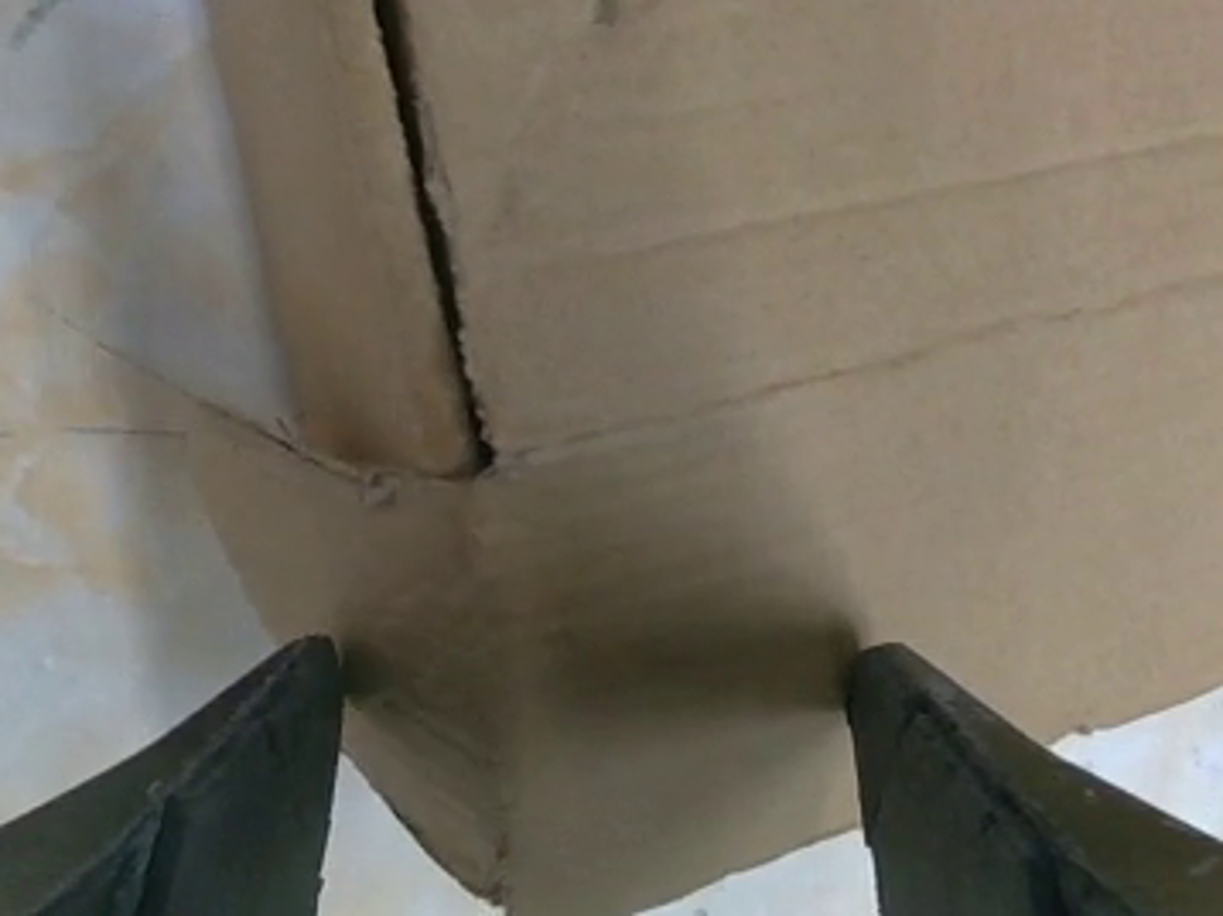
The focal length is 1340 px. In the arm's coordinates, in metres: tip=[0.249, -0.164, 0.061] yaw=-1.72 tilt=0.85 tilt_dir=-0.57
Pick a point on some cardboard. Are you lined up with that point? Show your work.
Cardboard: pixel (1040, 199)
Where the gripper would land, going straight down: (613, 679)
Gap right in the image ≈ 0.046 m
Gap up in the image ≈ 0.052 m
Image right, in the arm's axes = (cos(yaw), sin(yaw)) = (cos(-1.72), sin(-1.72)) = (-0.149, -0.989)
Image up, in the arm's axes = (-sin(yaw), cos(yaw)) = (0.989, -0.149)
Move = gap right · image right + gap up · image up = 0.046 · (-0.149, -0.989) + 0.052 · (0.989, -0.149) = (0.045, -0.053) m
New position = tip + move = (0.249, -0.164) + (0.045, -0.053) = (0.294, -0.217) m
Distance to move = √(0.045² + (-0.053)²) = 0.070 m
Lined up (within 0.02 m)? 0.070 ≥ 0.02, so no
